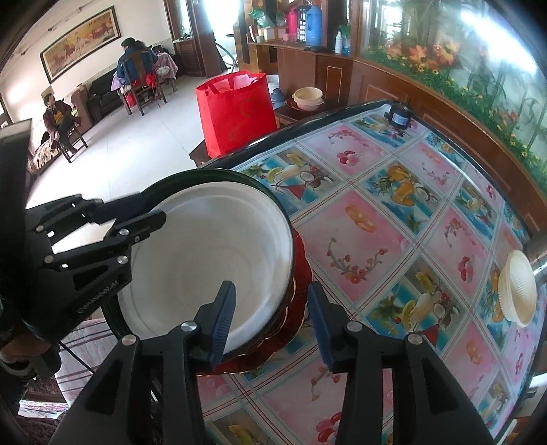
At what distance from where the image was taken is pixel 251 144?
1.213 feet

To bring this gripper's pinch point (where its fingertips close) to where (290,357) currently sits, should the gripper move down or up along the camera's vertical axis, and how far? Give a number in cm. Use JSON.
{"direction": "down", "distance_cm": 9.8}

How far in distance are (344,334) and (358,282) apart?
18.2 cm

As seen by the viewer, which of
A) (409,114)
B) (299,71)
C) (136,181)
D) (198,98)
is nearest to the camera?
(409,114)

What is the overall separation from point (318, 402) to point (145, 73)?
327.5 centimetres

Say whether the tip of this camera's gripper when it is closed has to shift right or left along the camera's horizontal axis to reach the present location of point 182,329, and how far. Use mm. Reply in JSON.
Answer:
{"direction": "left", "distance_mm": 37}

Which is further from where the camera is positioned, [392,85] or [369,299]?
[392,85]

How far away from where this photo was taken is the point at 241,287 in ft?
0.576

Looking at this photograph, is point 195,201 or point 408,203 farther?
point 408,203

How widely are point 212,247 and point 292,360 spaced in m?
0.146

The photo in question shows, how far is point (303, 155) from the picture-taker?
1.170 ft

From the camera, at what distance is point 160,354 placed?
61 mm

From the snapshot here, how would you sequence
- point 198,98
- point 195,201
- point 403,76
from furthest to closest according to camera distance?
point 403,76 → point 198,98 → point 195,201

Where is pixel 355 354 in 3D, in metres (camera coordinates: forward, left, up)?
(0.063, -0.030, -0.045)

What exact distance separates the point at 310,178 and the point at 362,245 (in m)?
0.135

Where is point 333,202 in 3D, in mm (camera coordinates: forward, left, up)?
(299, -91, 43)

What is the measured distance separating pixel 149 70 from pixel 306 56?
7.299ft

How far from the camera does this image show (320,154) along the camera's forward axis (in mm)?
356

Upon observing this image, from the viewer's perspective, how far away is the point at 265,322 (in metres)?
0.115

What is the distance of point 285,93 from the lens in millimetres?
1447

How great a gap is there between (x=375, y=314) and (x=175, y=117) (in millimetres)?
2594

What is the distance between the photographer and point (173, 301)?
0.168m

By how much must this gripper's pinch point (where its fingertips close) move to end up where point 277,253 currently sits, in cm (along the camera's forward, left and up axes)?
(1.1, -0.3, 2.2)

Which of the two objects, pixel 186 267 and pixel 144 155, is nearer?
pixel 186 267

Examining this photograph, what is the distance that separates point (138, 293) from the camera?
0.148m

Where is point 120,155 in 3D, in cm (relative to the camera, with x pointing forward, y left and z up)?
(173.7, 162.3, 81.7)

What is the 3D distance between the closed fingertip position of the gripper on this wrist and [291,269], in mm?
17
